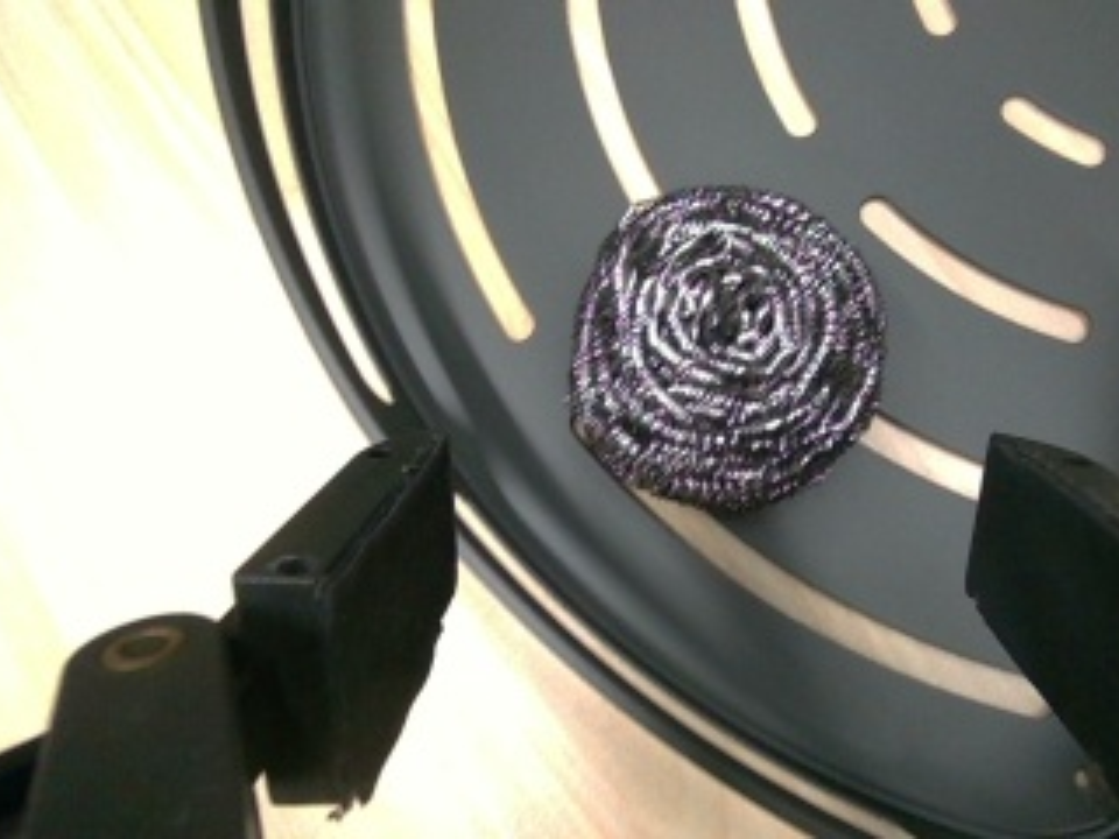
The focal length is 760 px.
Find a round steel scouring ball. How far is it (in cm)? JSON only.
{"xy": [729, 330], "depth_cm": 13.3}
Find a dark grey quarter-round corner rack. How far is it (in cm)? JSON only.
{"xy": [868, 742], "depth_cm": 16.2}
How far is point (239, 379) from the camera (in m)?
0.18
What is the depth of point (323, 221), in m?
0.17
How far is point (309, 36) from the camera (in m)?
0.18
